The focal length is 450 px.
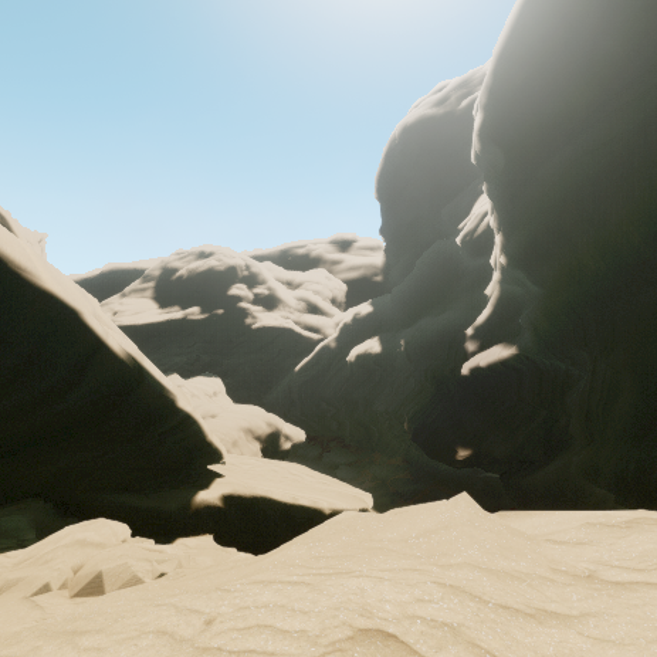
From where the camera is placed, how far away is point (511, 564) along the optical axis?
91.0 inches

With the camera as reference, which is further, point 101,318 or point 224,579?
point 101,318

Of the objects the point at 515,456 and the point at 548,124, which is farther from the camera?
the point at 515,456

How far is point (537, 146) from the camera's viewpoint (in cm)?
2490

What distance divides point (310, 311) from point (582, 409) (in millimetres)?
53543

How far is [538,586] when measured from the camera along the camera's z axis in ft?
7.17

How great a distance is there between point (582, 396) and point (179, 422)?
1993 centimetres

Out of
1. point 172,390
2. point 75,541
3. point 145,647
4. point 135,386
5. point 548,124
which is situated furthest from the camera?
point 548,124

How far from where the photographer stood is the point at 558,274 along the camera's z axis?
78.0ft

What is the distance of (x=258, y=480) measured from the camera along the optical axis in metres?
14.5

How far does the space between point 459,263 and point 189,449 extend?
4367 centimetres

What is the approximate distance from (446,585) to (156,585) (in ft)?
4.55

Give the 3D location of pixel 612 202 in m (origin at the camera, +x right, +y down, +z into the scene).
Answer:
(12.57, -5.67, 20.03)

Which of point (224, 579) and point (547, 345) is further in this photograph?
point (547, 345)

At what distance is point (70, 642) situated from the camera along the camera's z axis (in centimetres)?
167

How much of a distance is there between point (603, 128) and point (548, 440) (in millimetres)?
17662

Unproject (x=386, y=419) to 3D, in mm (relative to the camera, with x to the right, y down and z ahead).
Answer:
(5872, 8984, 46952)

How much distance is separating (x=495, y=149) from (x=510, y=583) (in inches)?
1233

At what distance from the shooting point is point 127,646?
161 cm

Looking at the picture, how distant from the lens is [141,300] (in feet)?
179

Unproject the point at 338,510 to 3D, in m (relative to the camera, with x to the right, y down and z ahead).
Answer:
(0.28, 5.27, 13.81)

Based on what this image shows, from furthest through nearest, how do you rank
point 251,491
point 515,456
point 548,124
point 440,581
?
point 515,456 > point 548,124 > point 251,491 > point 440,581

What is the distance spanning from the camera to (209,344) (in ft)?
191
